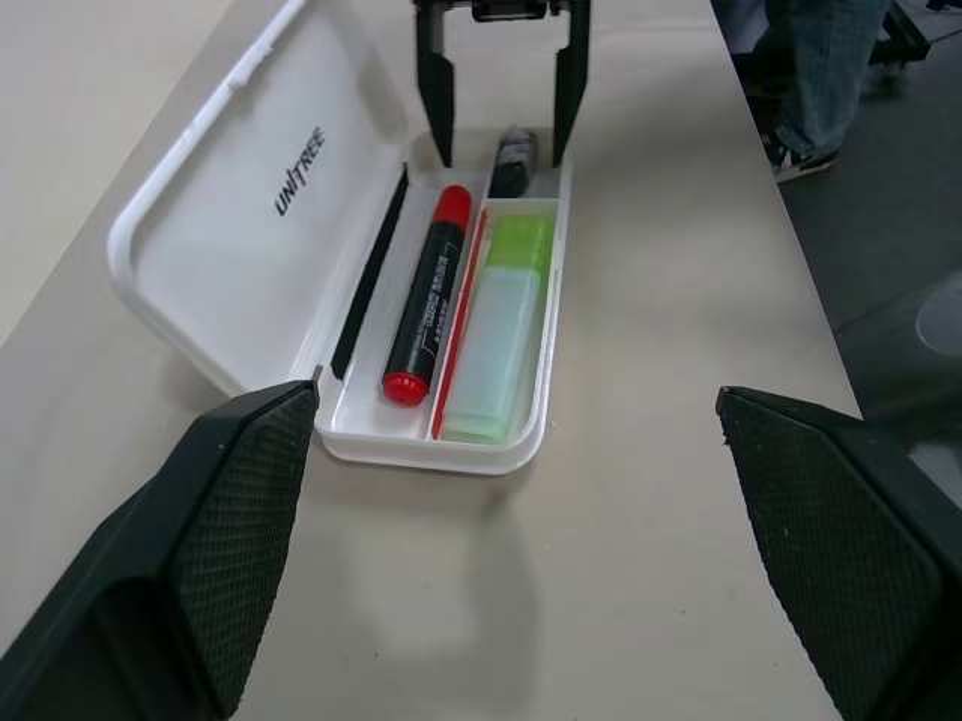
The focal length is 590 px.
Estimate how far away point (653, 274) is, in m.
0.257
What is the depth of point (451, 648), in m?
0.179
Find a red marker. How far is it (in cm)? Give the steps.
Position in the image: (426, 302)
Opposite edges: (410, 291), (448, 300)
Apparent size = √((448 − 410)² + (300 − 291)²) = 39 px
Actual size ≈ 1.6 cm
Distance = focal length × actual size / apparent size = 590 × 1.6 / 39 = 24.2 cm
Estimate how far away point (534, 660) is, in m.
0.174
